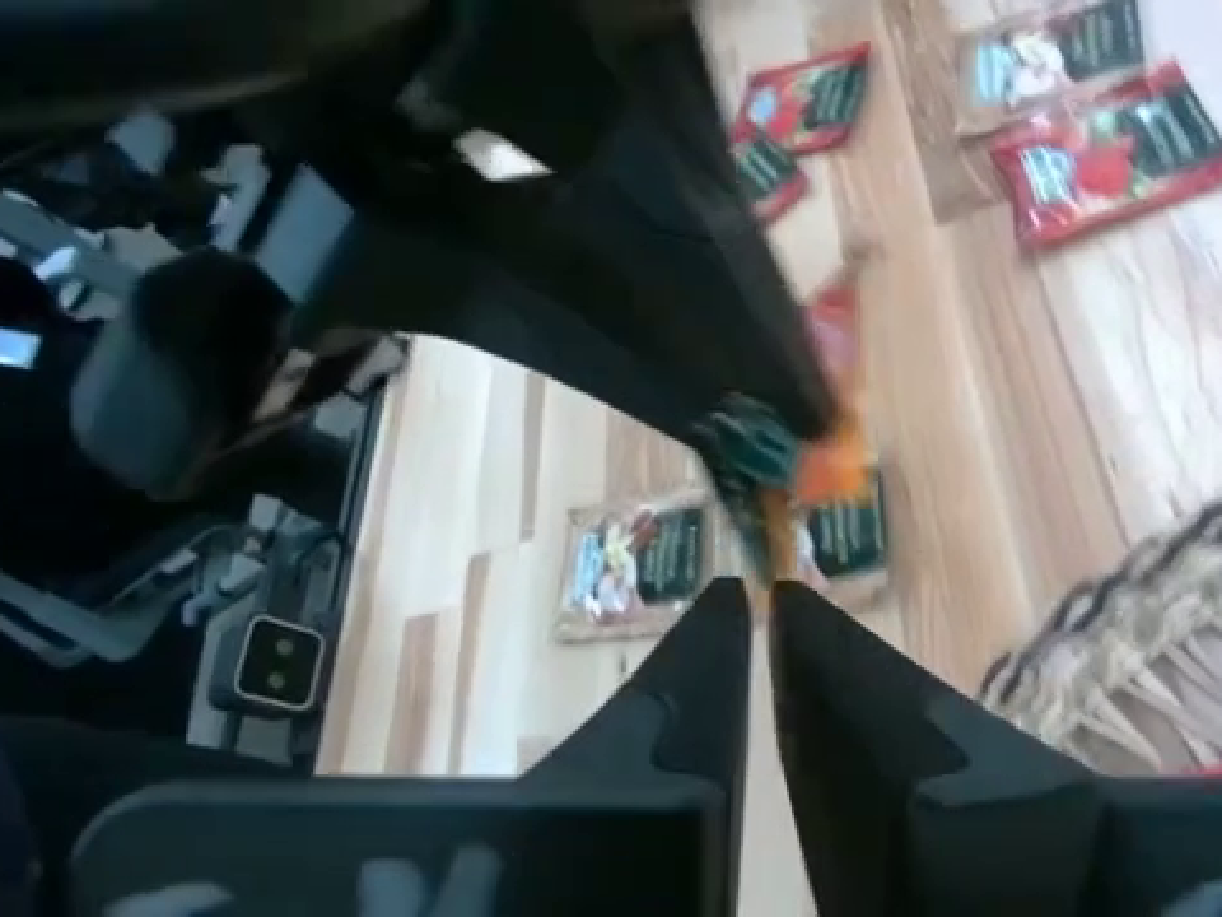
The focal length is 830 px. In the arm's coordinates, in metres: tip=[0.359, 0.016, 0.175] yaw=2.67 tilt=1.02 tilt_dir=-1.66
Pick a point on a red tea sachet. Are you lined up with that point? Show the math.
Red tea sachet: pixel (1118, 154)
Where the gripper would land if lowered vertically: (1038, 811)
Offset right in the image ≈ 0.083 m
Offset up in the image ≈ 0.234 m
Image right, in the arm's axes = (cos(yaw), sin(yaw)) = (cos(2.67), sin(2.67)) = (-0.891, 0.454)
Image up, in the arm's axes = (-sin(yaw), cos(yaw)) = (-0.454, -0.891)
Move = offset right × image right + offset up × image up = 0.083 × (-0.891, 0.454) + 0.234 × (-0.454, -0.891) = (-0.180, -0.171) m
Goal = tip + move = (0.359, 0.016) + (-0.180, -0.171) = (0.179, -0.155) m
Length of the move = √((-0.180)² + (-0.171)²) = 0.248 m
Lined up (within 0.02 m)? 0.248 ≥ 0.02, so no
